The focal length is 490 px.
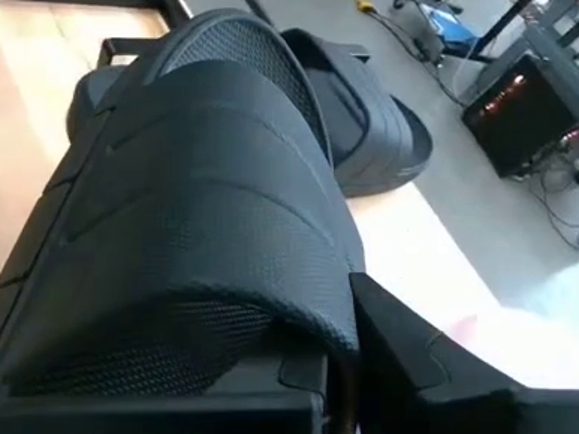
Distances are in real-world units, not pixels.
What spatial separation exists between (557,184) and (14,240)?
10.437 feet

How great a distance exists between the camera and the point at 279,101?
4.63 inches

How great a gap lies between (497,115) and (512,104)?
104 millimetres

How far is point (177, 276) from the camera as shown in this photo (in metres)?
0.073

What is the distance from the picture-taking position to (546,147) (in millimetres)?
2658

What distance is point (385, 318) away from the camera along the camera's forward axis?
0.082m

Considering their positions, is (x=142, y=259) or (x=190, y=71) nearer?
(x=142, y=259)

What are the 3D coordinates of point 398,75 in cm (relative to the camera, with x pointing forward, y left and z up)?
(280.7, -63.6, 82.3)

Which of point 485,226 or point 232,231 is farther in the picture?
point 485,226

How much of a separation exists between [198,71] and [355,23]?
305.9cm

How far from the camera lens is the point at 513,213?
2.563m

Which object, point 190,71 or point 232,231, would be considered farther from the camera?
point 190,71

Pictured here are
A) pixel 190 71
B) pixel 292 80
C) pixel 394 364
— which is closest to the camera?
pixel 394 364

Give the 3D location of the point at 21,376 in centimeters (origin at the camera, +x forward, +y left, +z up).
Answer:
(7.4, 4.1, -2.4)

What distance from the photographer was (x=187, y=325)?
0.308 feet

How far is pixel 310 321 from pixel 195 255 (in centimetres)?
2.1

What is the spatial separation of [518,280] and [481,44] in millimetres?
1741

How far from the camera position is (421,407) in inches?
2.24

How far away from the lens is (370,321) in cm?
8.1

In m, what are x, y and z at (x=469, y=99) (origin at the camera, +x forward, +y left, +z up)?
(3.031, -1.132, 0.741)

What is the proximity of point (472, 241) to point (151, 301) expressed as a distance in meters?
2.310

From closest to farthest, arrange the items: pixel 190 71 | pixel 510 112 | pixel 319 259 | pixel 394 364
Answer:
pixel 394 364 → pixel 319 259 → pixel 190 71 → pixel 510 112

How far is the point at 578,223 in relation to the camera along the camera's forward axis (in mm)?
2802
